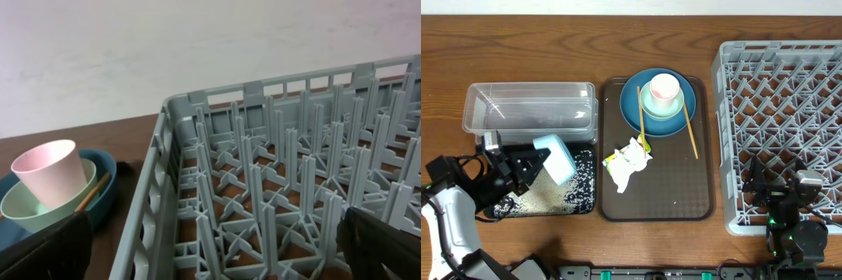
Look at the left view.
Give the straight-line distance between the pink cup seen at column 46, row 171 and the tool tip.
290 millimeters from the fingertips.

